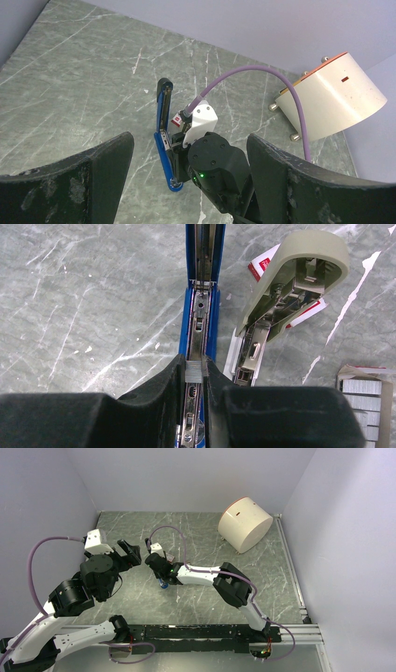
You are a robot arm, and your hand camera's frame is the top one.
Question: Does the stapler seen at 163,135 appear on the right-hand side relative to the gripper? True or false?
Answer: False.

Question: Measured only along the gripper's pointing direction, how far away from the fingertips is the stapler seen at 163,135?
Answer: 18.9 cm in the pointing direction.

